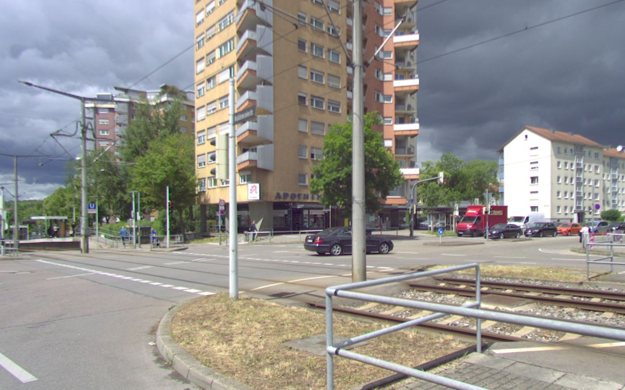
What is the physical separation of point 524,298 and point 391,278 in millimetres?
4408

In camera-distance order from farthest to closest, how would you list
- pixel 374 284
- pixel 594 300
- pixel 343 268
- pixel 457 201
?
pixel 457 201 → pixel 343 268 → pixel 374 284 → pixel 594 300

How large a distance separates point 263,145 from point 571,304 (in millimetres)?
40477

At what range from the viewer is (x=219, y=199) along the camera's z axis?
51361mm

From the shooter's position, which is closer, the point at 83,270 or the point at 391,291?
the point at 391,291

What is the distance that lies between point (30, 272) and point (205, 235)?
3707cm

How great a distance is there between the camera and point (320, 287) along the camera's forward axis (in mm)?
10675

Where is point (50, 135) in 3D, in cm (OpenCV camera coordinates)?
(-1549, -339, 2877)

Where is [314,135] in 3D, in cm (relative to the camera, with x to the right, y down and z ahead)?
(25, -627, 4978)

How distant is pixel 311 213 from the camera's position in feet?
160

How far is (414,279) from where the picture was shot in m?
12.1

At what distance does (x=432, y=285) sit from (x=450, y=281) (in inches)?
62.1

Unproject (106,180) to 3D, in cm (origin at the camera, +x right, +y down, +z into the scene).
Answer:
(-3580, -238, 8329)

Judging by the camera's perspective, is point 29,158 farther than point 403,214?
No

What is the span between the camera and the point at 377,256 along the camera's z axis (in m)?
22.0

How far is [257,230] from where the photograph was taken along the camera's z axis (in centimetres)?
4530

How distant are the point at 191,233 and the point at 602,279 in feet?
199

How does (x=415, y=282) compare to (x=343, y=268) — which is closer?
(x=415, y=282)

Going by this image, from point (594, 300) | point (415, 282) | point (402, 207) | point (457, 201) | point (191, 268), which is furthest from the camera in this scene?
point (402, 207)

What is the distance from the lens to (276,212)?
49.8m

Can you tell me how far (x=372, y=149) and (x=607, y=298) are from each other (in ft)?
92.5

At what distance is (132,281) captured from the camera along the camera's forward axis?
42.8ft

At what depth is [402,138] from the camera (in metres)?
59.3
